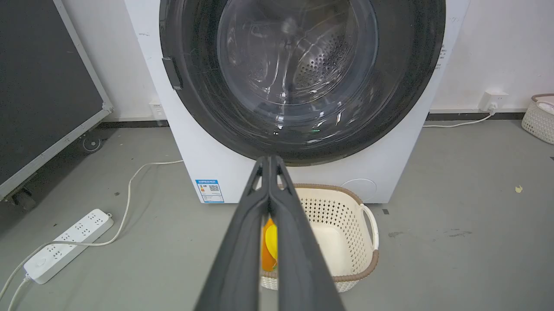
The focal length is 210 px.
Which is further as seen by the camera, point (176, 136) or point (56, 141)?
point (56, 141)

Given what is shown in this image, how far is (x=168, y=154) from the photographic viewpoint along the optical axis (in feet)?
3.246

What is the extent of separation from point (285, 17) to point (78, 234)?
859mm

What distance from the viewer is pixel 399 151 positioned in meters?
0.526

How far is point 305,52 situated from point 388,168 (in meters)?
0.376

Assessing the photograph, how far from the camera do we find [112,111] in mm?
1086

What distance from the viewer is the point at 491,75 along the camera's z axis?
899mm

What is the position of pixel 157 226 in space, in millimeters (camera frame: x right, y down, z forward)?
(-379, 247, 685)

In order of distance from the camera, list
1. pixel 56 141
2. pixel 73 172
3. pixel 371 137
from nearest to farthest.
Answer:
1. pixel 371 137
2. pixel 56 141
3. pixel 73 172

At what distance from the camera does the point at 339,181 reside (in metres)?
0.602

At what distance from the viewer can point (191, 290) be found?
0.526 metres

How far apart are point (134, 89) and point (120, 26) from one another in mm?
295

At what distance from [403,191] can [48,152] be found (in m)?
1.343

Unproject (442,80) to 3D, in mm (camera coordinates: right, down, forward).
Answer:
(776, -321, 932)

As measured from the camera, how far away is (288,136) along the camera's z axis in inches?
18.78

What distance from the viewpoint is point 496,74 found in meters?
0.894

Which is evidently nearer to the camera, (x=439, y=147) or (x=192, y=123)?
(x=192, y=123)

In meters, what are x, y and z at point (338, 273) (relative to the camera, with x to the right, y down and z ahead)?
(0.162, 0.309, 0.522)

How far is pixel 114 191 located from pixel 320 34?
922mm

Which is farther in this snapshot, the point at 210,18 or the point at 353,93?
the point at 353,93

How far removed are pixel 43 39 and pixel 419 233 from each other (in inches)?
58.22

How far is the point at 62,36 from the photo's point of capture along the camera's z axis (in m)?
0.820

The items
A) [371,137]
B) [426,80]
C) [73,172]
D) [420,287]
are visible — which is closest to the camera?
[426,80]
